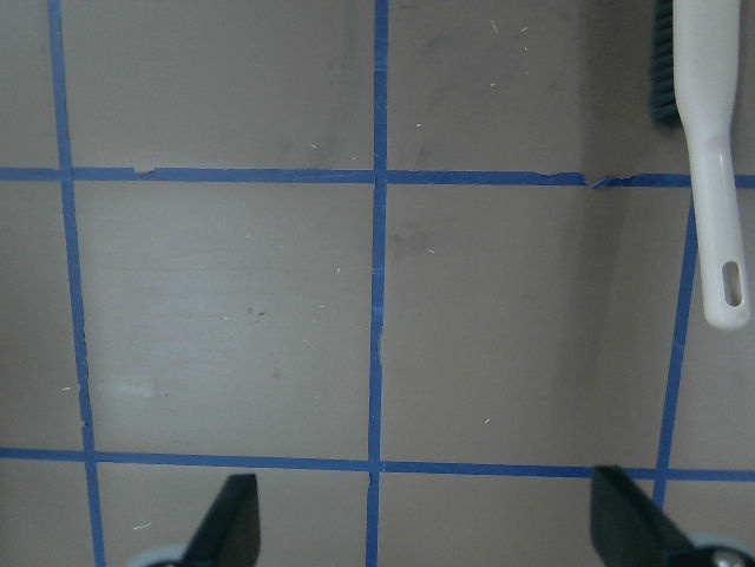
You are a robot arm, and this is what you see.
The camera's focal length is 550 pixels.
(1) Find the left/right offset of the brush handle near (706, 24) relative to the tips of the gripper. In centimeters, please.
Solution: 18.8 cm to the right
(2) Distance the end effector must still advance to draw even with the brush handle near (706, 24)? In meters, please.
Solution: 0.199 m
